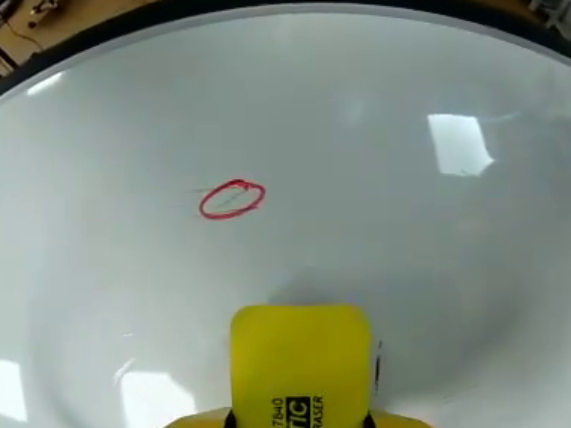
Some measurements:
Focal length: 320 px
farther object (the red circle located at x=232, y=199 | the eraser located at x=302, y=421):
red circle
point x=252, y=404 depth from viewpoint (mm):
87
distance camera to point x=342, y=29 (mm):
189
further back: point x=476, y=371 or point x=434, y=158:
point x=434, y=158
sensor-to-point x=409, y=58 distance (mm):
179
